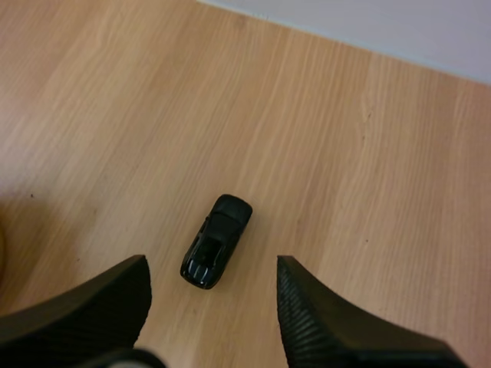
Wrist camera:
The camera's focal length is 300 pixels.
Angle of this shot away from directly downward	19 degrees
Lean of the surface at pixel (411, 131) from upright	90 degrees
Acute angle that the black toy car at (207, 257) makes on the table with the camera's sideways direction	64 degrees
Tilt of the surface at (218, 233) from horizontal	6 degrees
